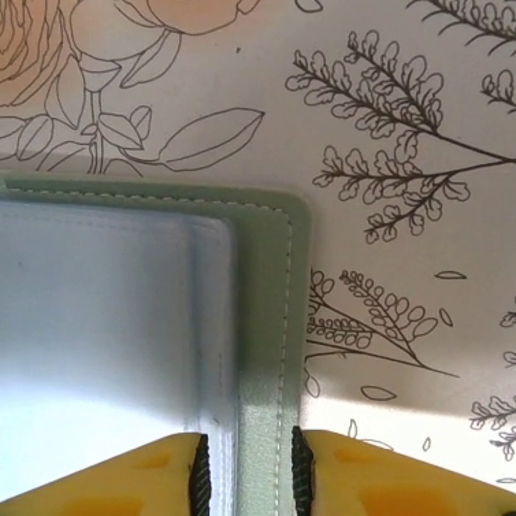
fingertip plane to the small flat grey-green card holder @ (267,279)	1.6 cm
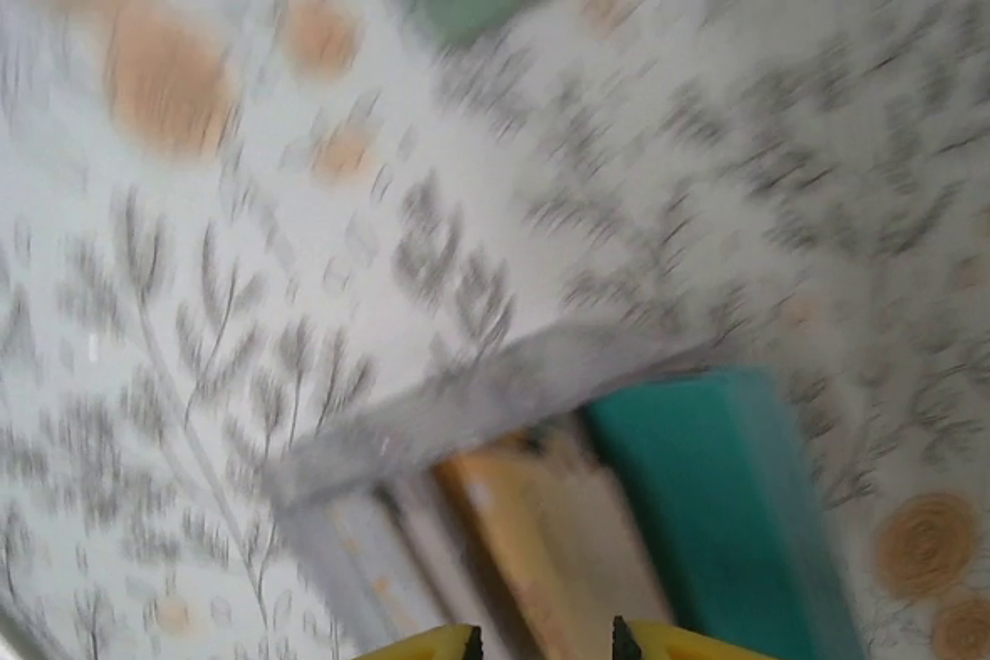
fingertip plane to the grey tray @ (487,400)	8.7 cm
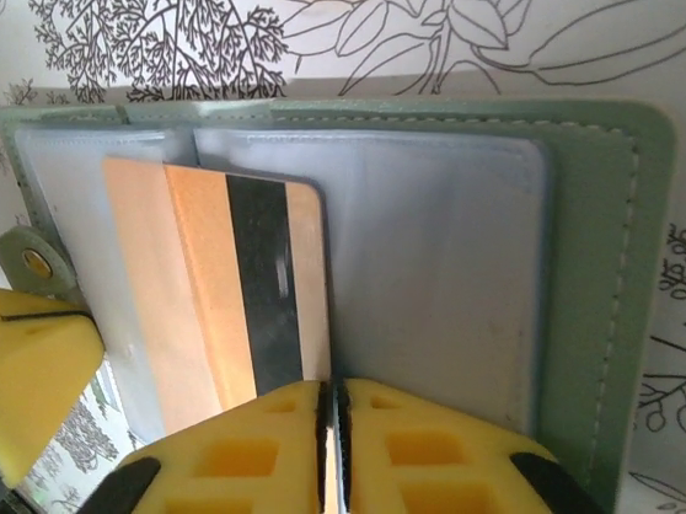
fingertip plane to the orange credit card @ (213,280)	1.7 cm
